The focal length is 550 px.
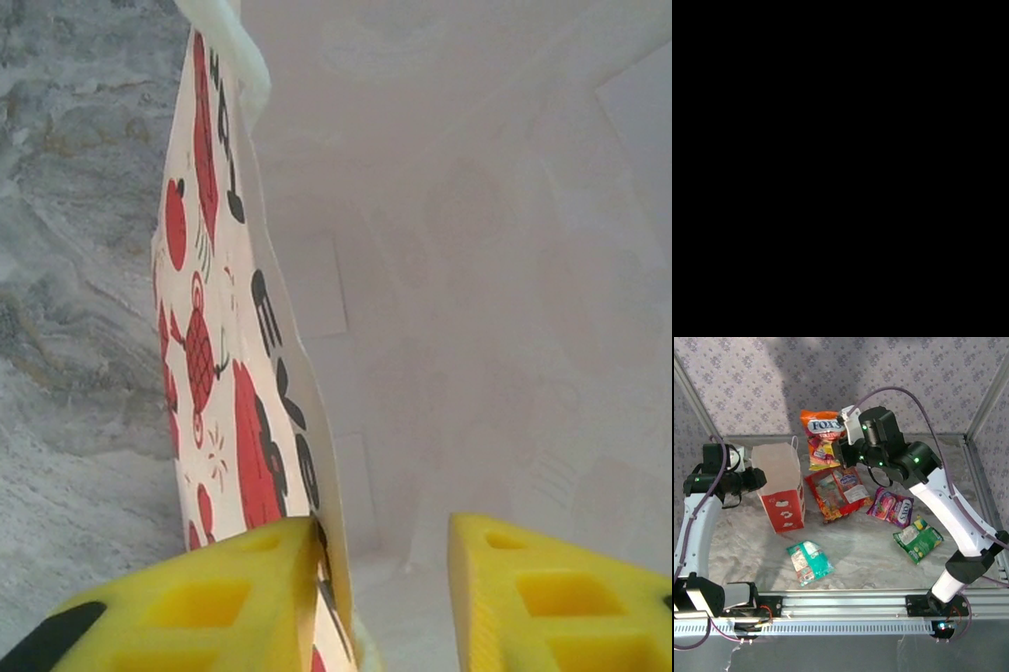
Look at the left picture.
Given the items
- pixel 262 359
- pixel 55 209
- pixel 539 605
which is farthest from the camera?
pixel 55 209

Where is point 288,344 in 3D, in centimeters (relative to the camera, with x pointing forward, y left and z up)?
(9.0, 0.7, -0.1)

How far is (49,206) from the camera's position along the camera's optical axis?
0.313m

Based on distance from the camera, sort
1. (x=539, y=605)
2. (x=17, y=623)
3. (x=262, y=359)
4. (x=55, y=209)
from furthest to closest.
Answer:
(x=55, y=209) → (x=17, y=623) → (x=262, y=359) → (x=539, y=605)

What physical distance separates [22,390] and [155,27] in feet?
0.768

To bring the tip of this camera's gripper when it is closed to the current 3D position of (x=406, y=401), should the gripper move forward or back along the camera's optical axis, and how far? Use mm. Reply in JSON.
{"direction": "forward", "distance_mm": 242}

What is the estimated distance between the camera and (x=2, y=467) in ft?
0.942

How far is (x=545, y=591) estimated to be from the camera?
68 millimetres

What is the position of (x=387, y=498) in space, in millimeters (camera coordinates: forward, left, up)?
(332, -31, -99)

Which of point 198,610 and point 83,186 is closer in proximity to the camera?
point 198,610

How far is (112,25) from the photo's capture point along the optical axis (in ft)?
1.118

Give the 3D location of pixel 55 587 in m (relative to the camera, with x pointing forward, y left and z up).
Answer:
(0.286, 0.142, -0.128)

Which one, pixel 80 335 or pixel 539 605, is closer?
pixel 539 605

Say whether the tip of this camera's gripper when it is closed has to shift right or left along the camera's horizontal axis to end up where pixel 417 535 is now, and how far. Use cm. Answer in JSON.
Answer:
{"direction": "right", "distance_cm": 4.2}

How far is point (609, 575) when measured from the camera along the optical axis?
6.5 centimetres

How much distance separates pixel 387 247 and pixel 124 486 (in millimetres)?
201

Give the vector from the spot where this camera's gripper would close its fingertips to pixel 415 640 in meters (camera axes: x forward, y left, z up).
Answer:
(0.222, -0.039, -0.142)

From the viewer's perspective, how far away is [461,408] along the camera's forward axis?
1.041 feet

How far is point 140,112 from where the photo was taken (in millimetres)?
338

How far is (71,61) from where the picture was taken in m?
0.330

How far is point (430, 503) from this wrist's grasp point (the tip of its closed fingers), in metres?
0.248

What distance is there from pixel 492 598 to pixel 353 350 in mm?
276

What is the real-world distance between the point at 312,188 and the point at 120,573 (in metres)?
0.232

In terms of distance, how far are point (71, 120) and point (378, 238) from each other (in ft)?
0.623

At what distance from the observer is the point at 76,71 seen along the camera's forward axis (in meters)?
0.329

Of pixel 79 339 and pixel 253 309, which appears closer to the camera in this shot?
pixel 253 309

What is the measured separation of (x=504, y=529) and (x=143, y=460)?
0.266m
